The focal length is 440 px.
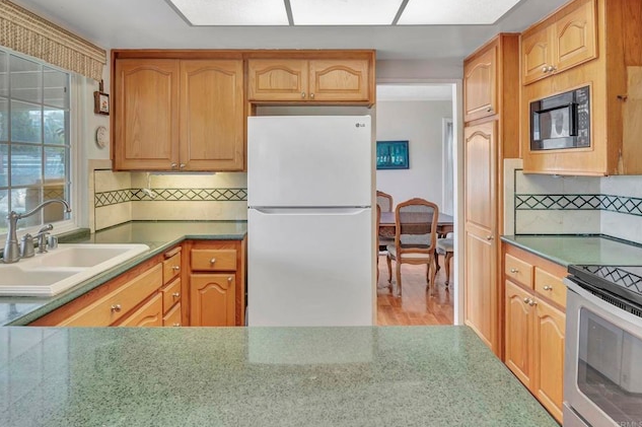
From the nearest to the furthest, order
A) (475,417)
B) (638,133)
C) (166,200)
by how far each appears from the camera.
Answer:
(475,417) < (638,133) < (166,200)

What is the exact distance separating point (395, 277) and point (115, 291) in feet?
12.4

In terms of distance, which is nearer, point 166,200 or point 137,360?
point 137,360

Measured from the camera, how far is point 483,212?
2843 mm

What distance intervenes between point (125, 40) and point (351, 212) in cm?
176

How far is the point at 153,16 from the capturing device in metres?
2.27

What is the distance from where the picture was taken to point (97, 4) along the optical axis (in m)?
2.11

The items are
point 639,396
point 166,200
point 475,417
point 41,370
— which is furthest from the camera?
point 166,200

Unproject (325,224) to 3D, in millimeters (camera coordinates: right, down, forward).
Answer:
(25, 68, 2692)

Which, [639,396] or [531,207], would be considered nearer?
[639,396]

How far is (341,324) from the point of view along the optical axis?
2765 millimetres

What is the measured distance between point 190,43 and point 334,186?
4.22 ft

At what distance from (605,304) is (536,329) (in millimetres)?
734

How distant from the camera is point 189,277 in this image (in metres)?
2.70

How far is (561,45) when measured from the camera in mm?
2147

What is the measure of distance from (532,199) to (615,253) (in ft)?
2.04

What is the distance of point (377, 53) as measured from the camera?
9.80ft

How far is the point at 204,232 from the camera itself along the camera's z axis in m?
2.78

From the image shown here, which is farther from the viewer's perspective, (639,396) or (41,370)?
(639,396)

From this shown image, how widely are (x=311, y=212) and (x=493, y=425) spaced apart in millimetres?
2112

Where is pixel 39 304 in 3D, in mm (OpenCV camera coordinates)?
(-854, 277, 1328)

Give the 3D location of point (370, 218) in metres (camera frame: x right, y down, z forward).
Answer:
(0.31, 0.03, 2.73)

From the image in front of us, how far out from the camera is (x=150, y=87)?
297 centimetres
